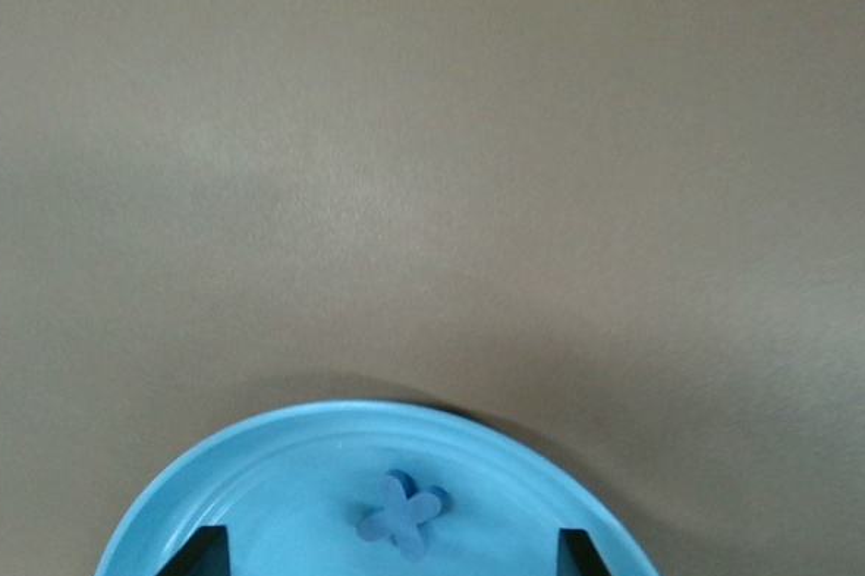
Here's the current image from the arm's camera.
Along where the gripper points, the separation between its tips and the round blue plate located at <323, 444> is 2.7 centimetres.
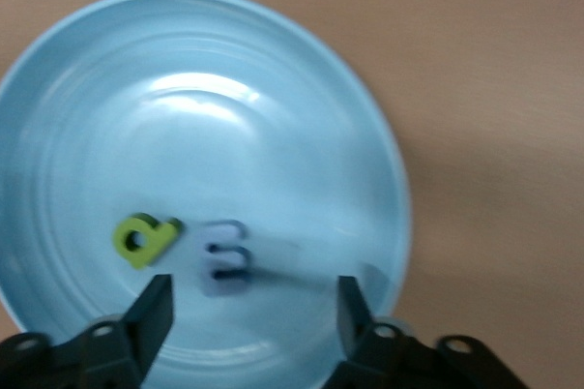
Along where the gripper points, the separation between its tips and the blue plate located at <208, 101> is 2.3 centimetres.
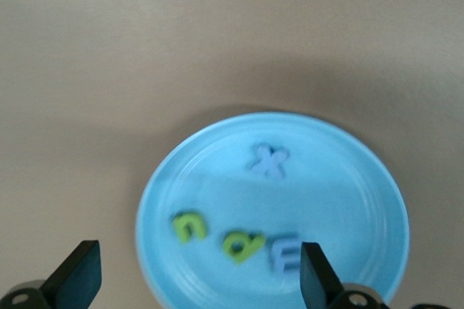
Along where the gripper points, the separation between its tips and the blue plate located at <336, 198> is 10.3 centimetres.
